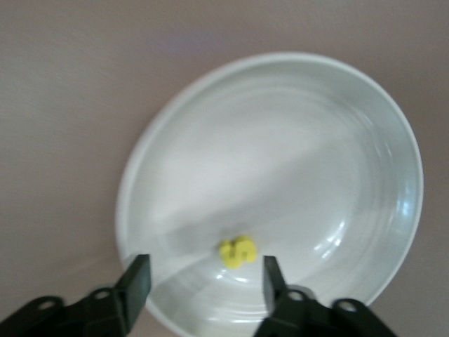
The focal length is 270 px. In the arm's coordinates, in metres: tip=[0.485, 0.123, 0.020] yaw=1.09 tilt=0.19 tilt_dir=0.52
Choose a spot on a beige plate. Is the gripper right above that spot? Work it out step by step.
Beige plate: pixel (365, 176)
Where the gripper would land: (204, 250)
Offset right in the image ~ 0.115 m
Offset up in the image ~ 0.046 m
Image right, in the arm's axes = (cos(yaw), sin(yaw)) = (cos(1.09), sin(1.09)) = (0.462, 0.887)
Image up, in the arm's axes = (-sin(yaw), cos(yaw)) = (-0.887, 0.462)
Move = offset right * image right + offset up * image up = 0.115 * (0.462, 0.887) + 0.046 * (-0.887, 0.462) = (0.012, 0.123) m
New position = tip + move = (0.485, 0.123) + (0.012, 0.123) = (0.497, 0.246) m
Distance to move = sqrt(0.012**2 + 0.123**2) = 0.124 m
Lined up (within 0.02 m)? 0.124 >= 0.02, so no
